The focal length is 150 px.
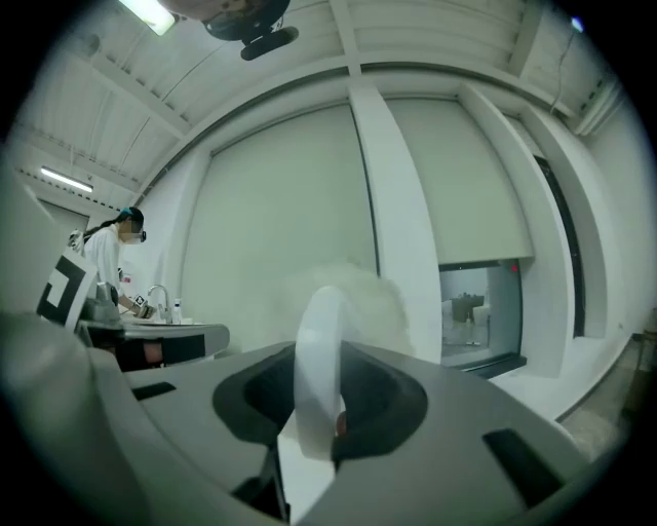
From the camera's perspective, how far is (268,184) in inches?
41.57

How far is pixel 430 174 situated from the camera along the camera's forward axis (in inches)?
30.47

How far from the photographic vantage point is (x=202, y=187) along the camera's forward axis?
4.277ft

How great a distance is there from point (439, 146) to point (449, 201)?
1.544 ft

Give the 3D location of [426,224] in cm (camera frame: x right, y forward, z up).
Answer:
(43.6, 62.2, 18.2)

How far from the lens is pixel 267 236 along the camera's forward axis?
97.4cm

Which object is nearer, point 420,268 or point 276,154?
point 420,268

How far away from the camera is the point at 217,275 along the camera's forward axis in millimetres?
1027

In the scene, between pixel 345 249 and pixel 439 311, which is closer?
pixel 439 311

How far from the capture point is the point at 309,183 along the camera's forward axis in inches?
38.41

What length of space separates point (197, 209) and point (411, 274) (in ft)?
6.312

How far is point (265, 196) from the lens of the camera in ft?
3.418

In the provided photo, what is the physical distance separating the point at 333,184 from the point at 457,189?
77.9 centimetres

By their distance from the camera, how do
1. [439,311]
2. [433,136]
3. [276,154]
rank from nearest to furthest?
[439,311] → [433,136] → [276,154]

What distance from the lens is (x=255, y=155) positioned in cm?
116.5

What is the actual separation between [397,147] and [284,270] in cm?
97.0

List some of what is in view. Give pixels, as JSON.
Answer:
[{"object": "person", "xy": [111, 256]}]

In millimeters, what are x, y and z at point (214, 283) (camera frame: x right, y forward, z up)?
(-891, 1025, -142)
